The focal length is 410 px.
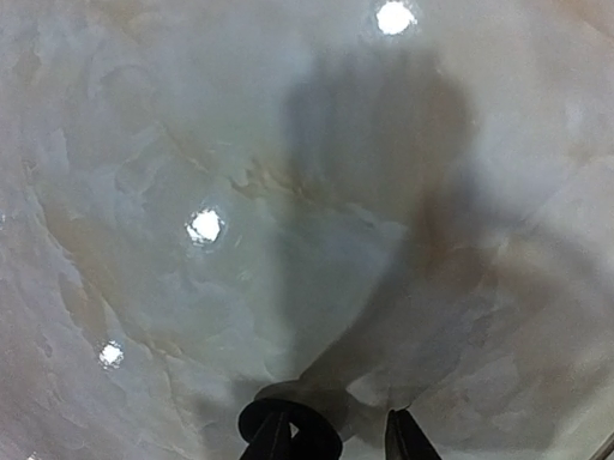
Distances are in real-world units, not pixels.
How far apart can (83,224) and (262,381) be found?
62mm

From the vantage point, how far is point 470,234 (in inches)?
3.12

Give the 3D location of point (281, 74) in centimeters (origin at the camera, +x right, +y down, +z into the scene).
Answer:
(-0.5, -3.0, 7.6)

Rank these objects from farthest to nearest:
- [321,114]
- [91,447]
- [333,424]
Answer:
[91,447]
[333,424]
[321,114]

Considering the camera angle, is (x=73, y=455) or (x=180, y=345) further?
(x=73, y=455)

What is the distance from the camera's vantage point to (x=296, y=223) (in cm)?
8.5

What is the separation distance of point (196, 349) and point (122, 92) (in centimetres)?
6.6

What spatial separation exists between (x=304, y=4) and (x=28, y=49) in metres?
0.07

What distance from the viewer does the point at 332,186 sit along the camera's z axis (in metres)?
0.08

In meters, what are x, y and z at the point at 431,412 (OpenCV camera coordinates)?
(0.032, 0.048, 0.097)

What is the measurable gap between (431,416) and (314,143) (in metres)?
0.07

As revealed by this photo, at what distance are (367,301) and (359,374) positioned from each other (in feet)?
0.07

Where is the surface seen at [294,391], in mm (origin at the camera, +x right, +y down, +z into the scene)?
(-4, 42, 101)

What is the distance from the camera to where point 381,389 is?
0.316 ft

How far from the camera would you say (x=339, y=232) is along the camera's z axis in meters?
0.08

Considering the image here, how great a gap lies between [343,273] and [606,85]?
0.227 feet

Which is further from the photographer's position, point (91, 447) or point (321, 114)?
point (91, 447)

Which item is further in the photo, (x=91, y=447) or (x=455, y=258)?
(x=91, y=447)

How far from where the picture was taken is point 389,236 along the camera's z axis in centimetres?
8.3

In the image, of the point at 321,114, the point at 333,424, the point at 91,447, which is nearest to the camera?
the point at 321,114

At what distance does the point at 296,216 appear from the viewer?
85mm

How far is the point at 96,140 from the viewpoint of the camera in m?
0.09

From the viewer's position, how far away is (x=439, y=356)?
0.09 metres
